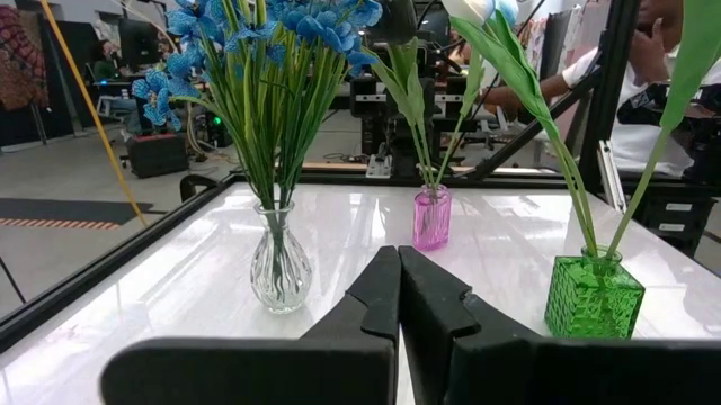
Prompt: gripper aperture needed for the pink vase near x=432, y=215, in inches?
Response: Maybe 2 inches.

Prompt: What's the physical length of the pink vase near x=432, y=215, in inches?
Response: 3 inches end to end.

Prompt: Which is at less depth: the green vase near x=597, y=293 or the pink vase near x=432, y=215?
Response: the green vase

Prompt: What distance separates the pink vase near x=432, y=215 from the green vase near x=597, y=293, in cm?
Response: Just about 23 centimetres.

